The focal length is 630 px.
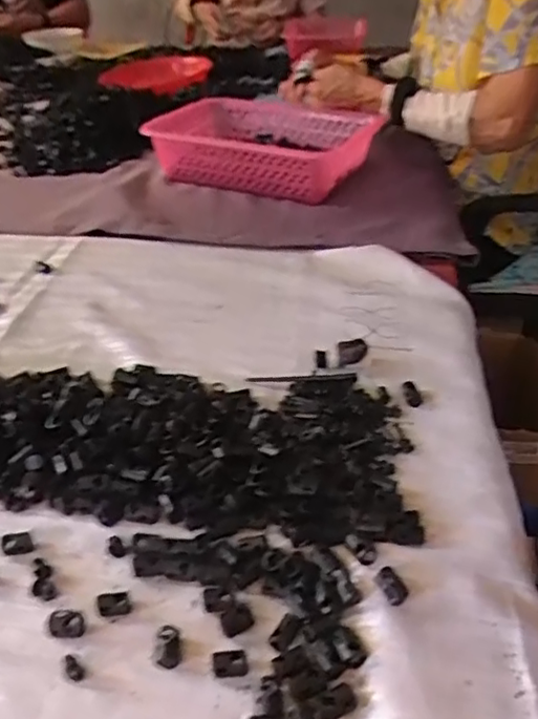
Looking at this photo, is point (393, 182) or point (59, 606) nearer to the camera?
point (59, 606)

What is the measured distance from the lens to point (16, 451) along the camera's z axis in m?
0.418

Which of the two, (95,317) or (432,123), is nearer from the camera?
(95,317)

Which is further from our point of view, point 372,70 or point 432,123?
point 372,70

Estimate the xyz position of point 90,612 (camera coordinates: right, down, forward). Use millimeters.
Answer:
(-98, 140, 345)

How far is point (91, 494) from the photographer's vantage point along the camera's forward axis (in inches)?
15.72

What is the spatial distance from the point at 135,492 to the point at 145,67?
100.0 cm

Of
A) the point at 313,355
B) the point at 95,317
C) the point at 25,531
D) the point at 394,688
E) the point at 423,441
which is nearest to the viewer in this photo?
the point at 394,688

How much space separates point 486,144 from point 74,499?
1.749 feet

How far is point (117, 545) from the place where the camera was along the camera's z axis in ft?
1.242

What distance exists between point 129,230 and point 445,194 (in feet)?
1.186

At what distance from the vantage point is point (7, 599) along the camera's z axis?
0.354 meters

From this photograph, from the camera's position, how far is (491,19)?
0.573 meters

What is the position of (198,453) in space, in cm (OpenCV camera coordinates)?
(-4.7, 6.3, 41.9)

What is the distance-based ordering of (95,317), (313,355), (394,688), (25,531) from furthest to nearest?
(95,317), (313,355), (25,531), (394,688)

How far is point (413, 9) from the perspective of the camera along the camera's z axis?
930 mm

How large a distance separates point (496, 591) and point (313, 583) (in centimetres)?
10.2

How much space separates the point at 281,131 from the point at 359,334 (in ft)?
1.333

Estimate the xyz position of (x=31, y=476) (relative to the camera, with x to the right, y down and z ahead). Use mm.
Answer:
(-156, 77, 412)

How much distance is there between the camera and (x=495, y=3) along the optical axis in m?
0.539

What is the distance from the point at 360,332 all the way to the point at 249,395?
12.3cm

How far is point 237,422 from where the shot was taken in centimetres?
45.6

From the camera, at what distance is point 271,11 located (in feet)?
4.234
